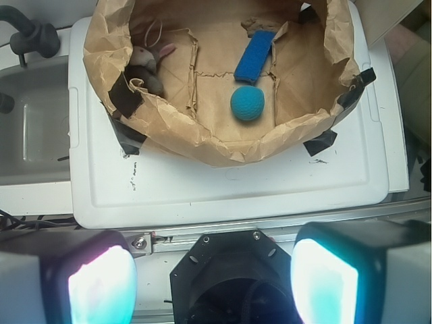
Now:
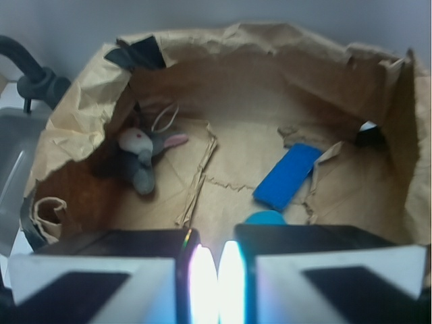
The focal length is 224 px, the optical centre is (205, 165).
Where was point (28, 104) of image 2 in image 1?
[22, 59]
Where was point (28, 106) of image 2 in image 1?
[23, 60]
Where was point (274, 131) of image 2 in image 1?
[238, 25]
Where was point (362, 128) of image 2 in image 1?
[301, 9]
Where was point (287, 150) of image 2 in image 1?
[250, 38]
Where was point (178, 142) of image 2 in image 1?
[169, 51]
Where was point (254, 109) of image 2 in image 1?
[220, 11]
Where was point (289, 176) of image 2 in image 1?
[256, 55]
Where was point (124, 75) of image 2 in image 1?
[131, 0]
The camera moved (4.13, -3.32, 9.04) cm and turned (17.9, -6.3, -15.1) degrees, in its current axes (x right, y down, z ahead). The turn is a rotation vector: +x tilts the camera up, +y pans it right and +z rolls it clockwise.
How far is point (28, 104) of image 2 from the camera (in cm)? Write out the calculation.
Match in image 1: (22, 59)
Lens distortion: too large to triangulate
Estimated depth ≈ 28.6 cm
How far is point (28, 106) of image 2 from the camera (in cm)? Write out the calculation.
Match in image 1: (23, 60)
Lens distortion: too large to triangulate
Estimated depth ≈ 28.7 cm
